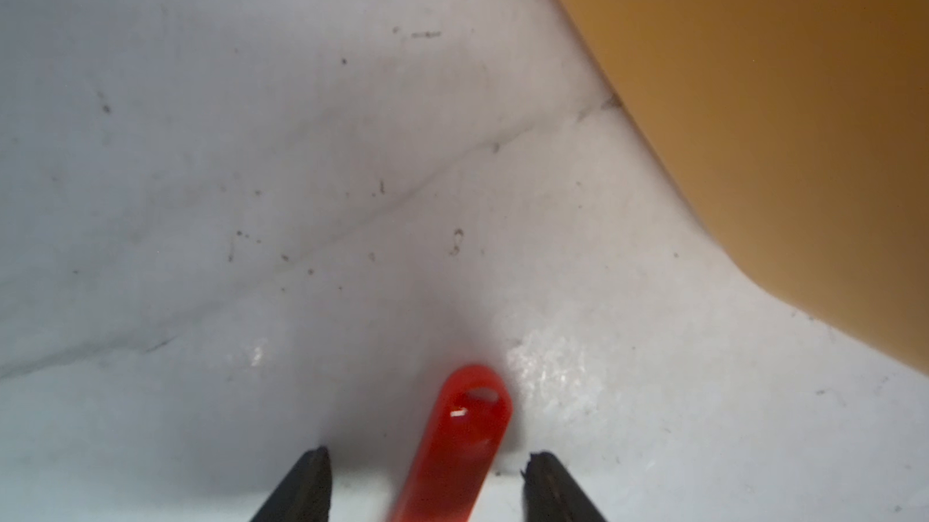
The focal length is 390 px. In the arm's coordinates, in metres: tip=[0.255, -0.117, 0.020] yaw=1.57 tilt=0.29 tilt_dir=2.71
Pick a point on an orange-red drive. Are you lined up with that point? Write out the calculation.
Orange-red drive: pixel (471, 413)
Spot straight below the gripper: (436, 473)
Offset right in the picture ≈ 0.008 m
Offset up in the picture ≈ 0.017 m
Picture right, in the arm's axes = (cos(yaw), sin(yaw)) = (cos(1.57), sin(1.57)) = (0.001, 1.000)
Picture up, in the arm's axes = (-sin(yaw), cos(yaw)) = (-1.000, 0.001)
Move = offset right · picture right + offset up · picture up = 0.008 · (0.001, 1.000) + 0.017 · (-1.000, 0.001) = (-0.017, 0.008) m
Goal = tip + move = (0.255, -0.117) + (-0.017, 0.008) = (0.238, -0.109) m
Length of the move = √((-0.017)² + 0.008²) = 0.019 m
Lined up (within 0.02 m)? 0.019 < 0.02, so yes
